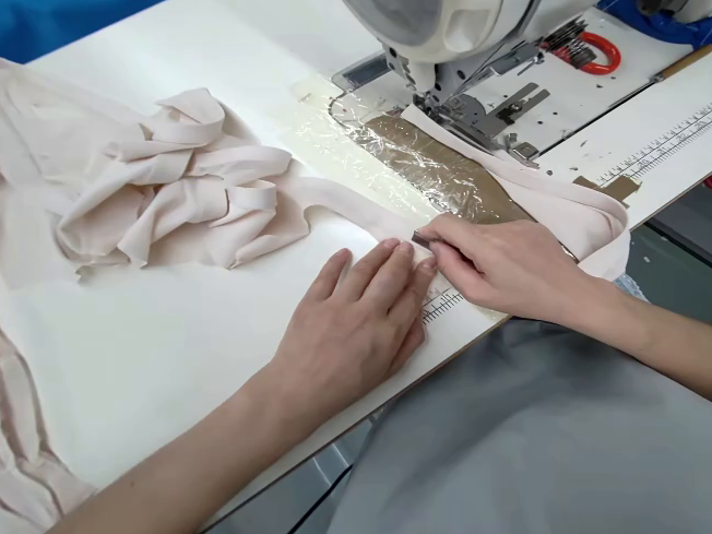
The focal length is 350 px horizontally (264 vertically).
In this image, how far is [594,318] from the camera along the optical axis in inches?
8.04

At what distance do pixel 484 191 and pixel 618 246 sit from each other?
11.7 centimetres

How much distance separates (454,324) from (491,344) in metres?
0.126

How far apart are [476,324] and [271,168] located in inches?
9.23

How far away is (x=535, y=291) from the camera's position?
20.3 cm

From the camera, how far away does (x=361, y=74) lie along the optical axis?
298mm

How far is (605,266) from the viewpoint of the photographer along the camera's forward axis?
0.244m

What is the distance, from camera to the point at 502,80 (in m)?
0.274

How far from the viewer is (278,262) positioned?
30.3cm

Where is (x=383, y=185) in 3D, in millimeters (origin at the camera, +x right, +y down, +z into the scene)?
(24, -94, 290)

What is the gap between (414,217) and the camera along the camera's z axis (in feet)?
0.936

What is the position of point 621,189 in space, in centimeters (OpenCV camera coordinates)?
(22.5, -8.5, 25.5)

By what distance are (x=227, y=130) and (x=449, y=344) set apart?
1.026 ft

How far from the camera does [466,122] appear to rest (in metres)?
0.277

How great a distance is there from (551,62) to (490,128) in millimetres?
108

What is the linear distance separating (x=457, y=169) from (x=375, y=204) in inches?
3.24

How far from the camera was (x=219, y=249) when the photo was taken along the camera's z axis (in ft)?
0.973

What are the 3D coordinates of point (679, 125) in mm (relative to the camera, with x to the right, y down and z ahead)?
(287, -163, 246)
